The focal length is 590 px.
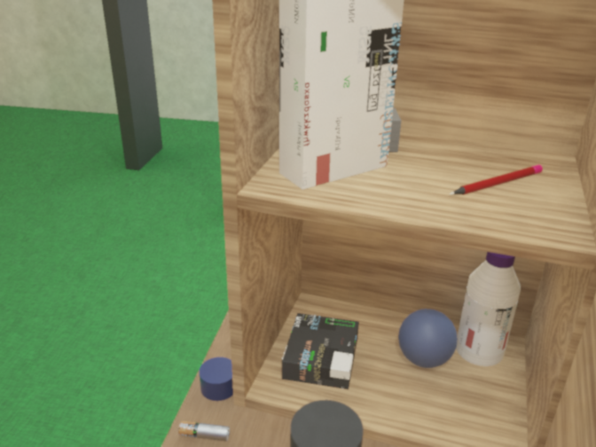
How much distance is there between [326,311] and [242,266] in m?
0.238

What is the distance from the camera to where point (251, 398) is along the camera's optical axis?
633 millimetres

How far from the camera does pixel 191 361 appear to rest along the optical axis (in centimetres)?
191.0

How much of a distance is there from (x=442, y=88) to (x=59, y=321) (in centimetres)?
182.9

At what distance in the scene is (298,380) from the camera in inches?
25.69

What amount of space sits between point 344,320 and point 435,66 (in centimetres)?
30.8

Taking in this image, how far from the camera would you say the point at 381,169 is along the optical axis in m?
0.560

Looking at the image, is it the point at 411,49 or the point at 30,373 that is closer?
the point at 411,49

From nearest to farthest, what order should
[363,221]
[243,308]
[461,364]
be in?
[363,221] < [243,308] < [461,364]

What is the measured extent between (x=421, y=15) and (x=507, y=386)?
0.412 m

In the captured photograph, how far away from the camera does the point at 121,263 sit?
2388mm

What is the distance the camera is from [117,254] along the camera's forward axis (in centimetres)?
244.9

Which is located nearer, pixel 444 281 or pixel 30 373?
pixel 444 281

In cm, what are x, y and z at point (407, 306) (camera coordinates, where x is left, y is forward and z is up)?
(-14.1, 75.4, -10.7)

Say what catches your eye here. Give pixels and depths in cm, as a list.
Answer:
- bottle (489, 310): 64.0 cm
- cylinder (216, 379): 63.9 cm
- pen (497, 180): 52.9 cm
- ball (427, 338): 63.8 cm

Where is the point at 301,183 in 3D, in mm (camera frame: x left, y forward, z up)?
(-3, 518, 36)

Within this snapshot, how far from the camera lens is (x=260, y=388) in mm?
646

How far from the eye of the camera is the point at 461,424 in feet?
1.984
